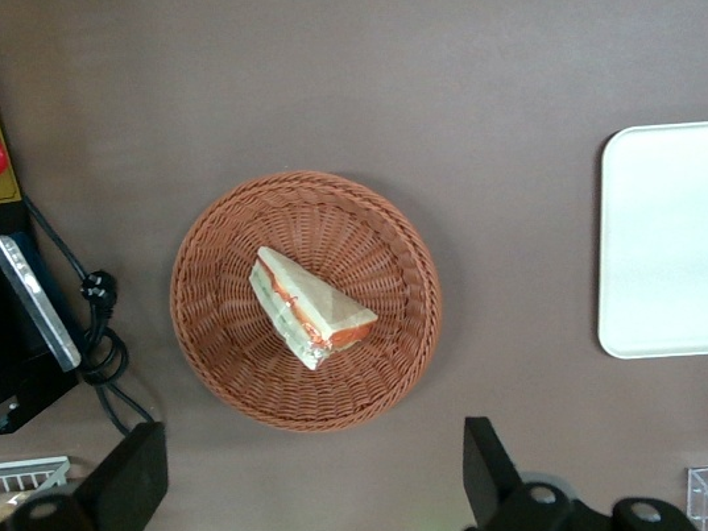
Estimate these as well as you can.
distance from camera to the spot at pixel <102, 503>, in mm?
114 mm
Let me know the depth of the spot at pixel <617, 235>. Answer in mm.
555 mm
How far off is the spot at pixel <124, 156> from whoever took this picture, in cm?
58.2 cm
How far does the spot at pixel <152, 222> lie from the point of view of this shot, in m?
0.598 m
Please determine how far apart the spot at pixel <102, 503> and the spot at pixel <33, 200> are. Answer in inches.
23.4 in
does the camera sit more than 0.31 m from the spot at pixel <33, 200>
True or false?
true
